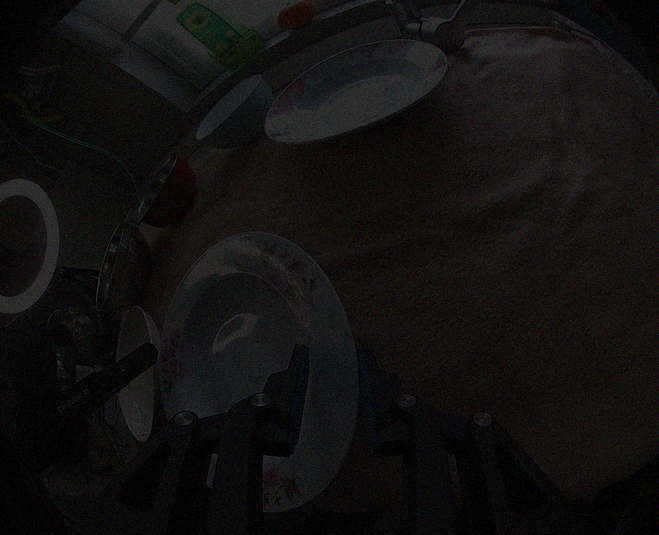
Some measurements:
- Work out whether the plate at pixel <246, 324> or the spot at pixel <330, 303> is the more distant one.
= plate at pixel <246, 324>
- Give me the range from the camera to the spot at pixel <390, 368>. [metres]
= 0.127
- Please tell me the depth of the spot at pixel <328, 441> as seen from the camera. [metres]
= 0.108
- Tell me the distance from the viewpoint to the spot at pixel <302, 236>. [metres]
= 0.179
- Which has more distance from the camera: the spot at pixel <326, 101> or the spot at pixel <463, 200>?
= spot at pixel <326, 101>
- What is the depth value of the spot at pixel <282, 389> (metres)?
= 0.084
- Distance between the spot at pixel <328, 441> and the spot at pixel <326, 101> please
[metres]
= 0.294
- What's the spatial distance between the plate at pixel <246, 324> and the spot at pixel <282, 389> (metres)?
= 0.107
